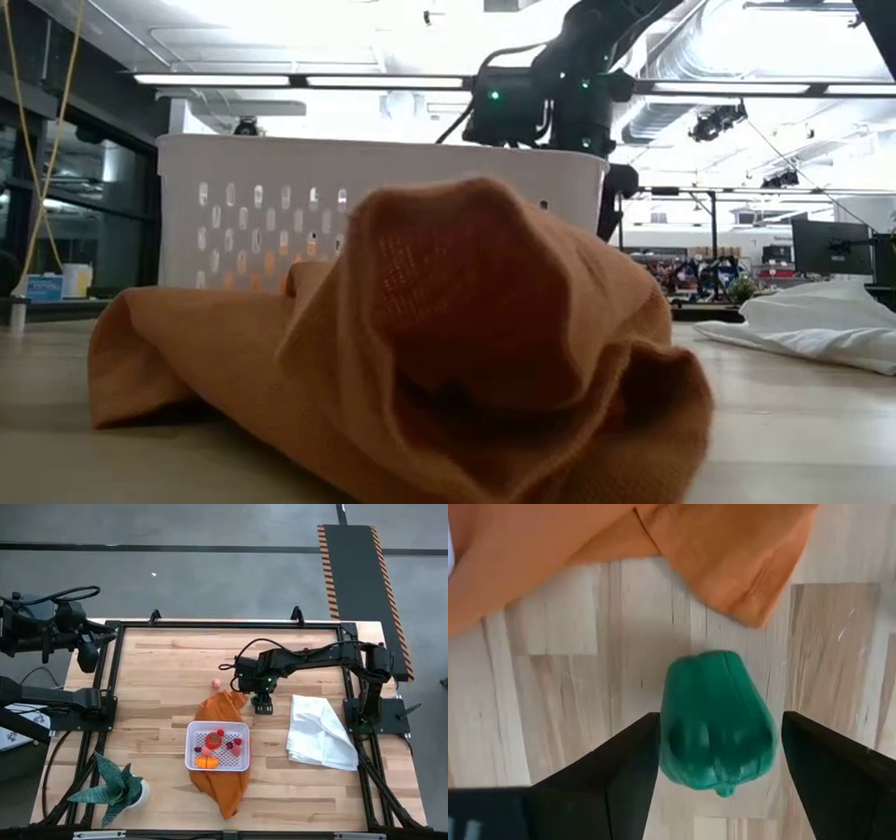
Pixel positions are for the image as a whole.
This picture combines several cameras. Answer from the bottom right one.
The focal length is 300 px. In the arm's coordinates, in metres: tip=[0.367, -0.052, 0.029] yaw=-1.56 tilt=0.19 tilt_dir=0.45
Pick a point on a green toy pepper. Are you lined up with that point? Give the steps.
Green toy pepper: at (717, 731)
Going straight down, the gripper lands at: (725, 723)
Gap right in the picture ≈ -0.003 m
Gap up in the picture ≈ 0.000 m
Picture right, in the arm's axes = (cos(yaw), sin(yaw)) = (cos(-1.56), sin(-1.56)) = (0.011, -1.000)
Picture up, in the arm's axes = (-sin(yaw), cos(yaw)) = (1.000, 0.011)
Move = gap right * picture right + gap up * picture up = -0.003 * (0.011, -1.000) + 0.000 * (1.000, 0.011) = (0.000, 0.003) m
New position = tip + move = (0.367, -0.052) + (0.000, 0.003) = (0.367, -0.049) m
Distance to move = sqrt(0.000^2 + 0.003^2) = 0.003 m
Lined up (within 0.02 m)? 0.003 < 0.02, so yes
